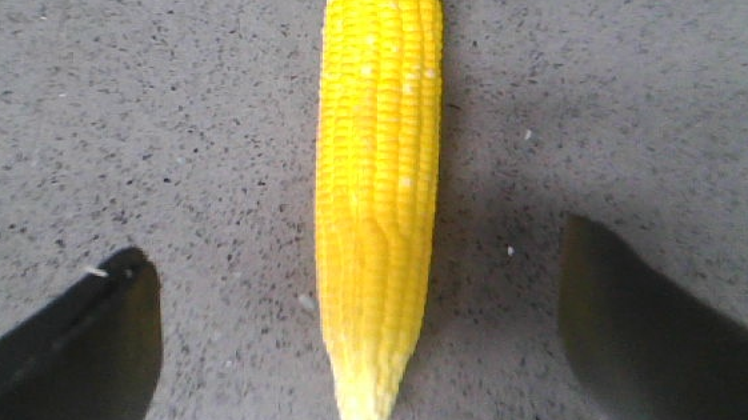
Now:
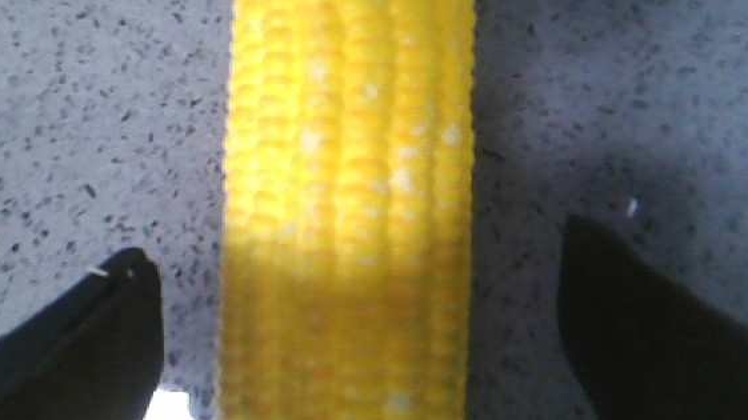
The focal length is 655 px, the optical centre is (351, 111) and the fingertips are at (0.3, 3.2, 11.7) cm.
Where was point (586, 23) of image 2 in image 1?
[504, 40]
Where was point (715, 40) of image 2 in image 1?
[573, 50]
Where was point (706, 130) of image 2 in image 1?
[568, 95]
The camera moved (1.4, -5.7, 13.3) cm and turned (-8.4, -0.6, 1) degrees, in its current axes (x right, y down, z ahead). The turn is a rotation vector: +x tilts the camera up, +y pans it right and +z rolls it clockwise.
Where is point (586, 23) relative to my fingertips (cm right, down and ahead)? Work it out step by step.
In image 1: (504, 40)
Lens distortion: small
Corrected for the turn = (504, 40) rotated by (8.4, 0.6, -1) degrees = (513, -63)
Shift in y = -63 - 23 = -86 px
Pixels from centre = -63 - 111 = -174 px
Depth = (focal length * move down - pixels from centre * move ahead) / shift = (655 * (-5.7) - (-174) * 13.3) / (-86) = (-3733.5 - (-2314.2)) / (-86) = -1419.3 / (-86) = 16.5 cm
Right of the camera = (x - centre x) * depth / focal length = (586 - 351) * 16.5 / 655 = 5.9 cm
Down from the camera = (y - centre y) * depth / focal length = (23 - 111) * 16.5 / 655 = -2.2 cm
Offset = (right, down, depth) - fingertips = (5.9, -2.2, 16.5) - (0.3, 3.2, 11.7) = (5.6, -5.4, 4.8) cm
Between the fingers? no
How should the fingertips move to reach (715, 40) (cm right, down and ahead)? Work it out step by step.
In image 1: (573, 50)
Lens distortion: small
Corrected for the turn = (573, 50) rotated by (8.4, 0.6, -1) degrees = (584, -53)
Shift in x = 584 - 715 = -131 px
Pixels from centre = 584 - 351 = 233 px
Depth = (focal length * move right - pixels from centre * move ahead) / shift = (655 * 1.4 - 233 * 13.3) / (-131) = (917 - 3098.9) / (-131) = -2181.9 / (-131) = 16.7 cm
Right of the camera = (x - centre x) * depth / focal length = (715 - 351) * 16.7 / 655 = 9.3 cm
Down from the camera = (y - centre y) * depth / focal length = (40 - 111) * 16.7 / 655 = -1.8 cm
Offset = (right, down, depth) - fingertips = (9.3, -1.8, 16.7) - (0.3, 3.2, 11.7) = (9.0, -5.0, 5.0) cm
Between the fingers? no
